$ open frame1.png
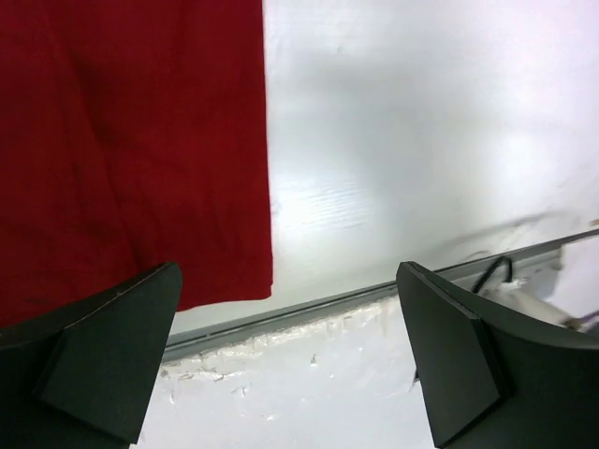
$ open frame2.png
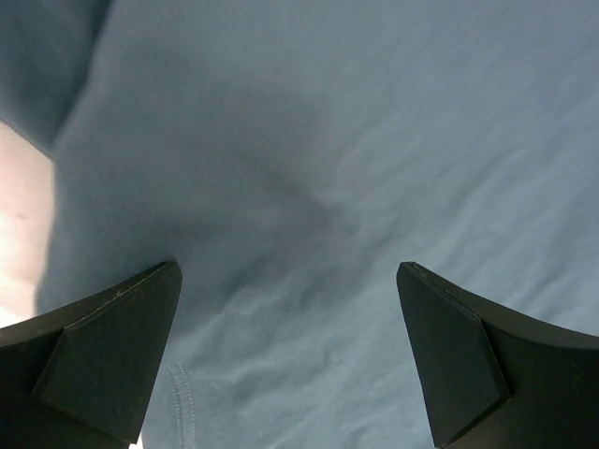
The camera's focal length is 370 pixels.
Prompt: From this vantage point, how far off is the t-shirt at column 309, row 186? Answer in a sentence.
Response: In camera coordinates, the t-shirt at column 309, row 186 has a depth of 17.1 cm.

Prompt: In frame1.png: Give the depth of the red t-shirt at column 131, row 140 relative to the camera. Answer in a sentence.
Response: The range from the camera to the red t-shirt at column 131, row 140 is 21.3 cm.

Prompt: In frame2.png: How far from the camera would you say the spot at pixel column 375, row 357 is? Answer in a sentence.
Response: From where the picture was taken, the spot at pixel column 375, row 357 is about 22.5 cm away.

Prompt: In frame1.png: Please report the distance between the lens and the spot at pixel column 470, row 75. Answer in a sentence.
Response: The camera is separated from the spot at pixel column 470, row 75 by 29.4 cm.

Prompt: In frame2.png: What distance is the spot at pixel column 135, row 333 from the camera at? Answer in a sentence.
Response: The camera is separated from the spot at pixel column 135, row 333 by 11.1 cm.

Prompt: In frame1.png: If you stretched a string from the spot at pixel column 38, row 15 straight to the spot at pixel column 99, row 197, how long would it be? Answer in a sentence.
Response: The spot at pixel column 38, row 15 and the spot at pixel column 99, row 197 sit about 9.5 cm from each other.

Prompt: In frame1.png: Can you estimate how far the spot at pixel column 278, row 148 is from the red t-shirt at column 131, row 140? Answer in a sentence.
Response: The vector from the red t-shirt at column 131, row 140 to the spot at pixel column 278, row 148 has a length of 9.3 cm.

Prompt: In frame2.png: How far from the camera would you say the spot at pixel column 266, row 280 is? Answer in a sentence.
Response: The distance from the camera to the spot at pixel column 266, row 280 is 18.4 cm.

